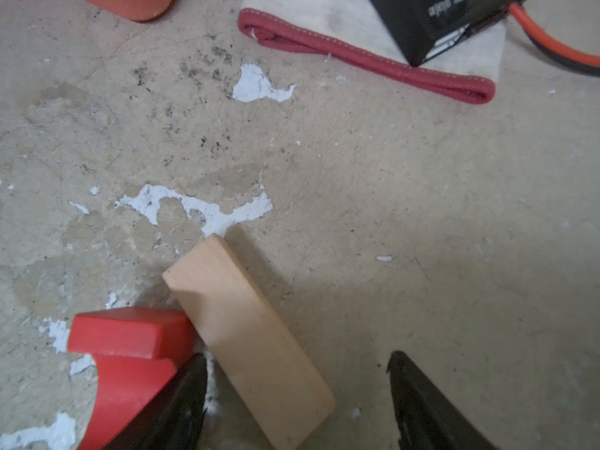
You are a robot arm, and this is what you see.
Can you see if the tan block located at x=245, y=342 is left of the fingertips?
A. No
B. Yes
B
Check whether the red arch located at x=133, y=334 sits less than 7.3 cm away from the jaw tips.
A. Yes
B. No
A
